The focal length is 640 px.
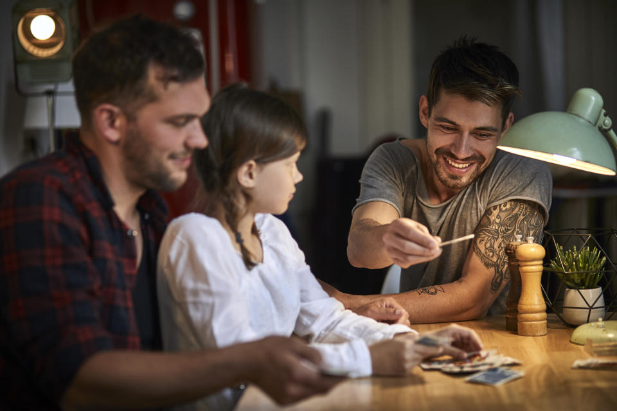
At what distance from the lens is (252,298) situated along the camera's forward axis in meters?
1.38

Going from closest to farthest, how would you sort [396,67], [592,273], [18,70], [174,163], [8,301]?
[8,301] → [174,163] → [592,273] → [18,70] → [396,67]

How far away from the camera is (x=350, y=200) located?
497 centimetres

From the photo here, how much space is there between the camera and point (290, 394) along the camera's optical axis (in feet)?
3.42

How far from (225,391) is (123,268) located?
32 cm

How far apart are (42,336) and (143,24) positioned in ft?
2.00

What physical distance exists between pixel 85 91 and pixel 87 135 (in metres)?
0.09

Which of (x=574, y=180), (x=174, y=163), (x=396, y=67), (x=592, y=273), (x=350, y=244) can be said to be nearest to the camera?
(x=174, y=163)

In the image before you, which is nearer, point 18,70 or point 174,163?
point 174,163

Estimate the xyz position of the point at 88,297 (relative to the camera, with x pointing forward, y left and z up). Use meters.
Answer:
(1.09, 0.38, -0.16)

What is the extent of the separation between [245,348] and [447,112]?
1087mm

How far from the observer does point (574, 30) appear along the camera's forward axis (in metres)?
4.80

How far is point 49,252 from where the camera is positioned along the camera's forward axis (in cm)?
107

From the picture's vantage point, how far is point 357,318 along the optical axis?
1546 millimetres

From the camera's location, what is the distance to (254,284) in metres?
1.39

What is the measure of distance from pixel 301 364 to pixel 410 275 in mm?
1125

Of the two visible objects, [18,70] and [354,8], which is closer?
[18,70]

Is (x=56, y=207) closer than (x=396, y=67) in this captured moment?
Yes

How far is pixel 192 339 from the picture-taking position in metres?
1.23

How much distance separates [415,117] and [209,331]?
443 centimetres

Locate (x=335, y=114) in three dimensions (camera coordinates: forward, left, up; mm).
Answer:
(5531, -237, 790)

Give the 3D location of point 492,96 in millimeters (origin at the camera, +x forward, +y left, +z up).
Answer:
(1828, -529, 315)

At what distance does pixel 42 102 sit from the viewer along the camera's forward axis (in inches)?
120
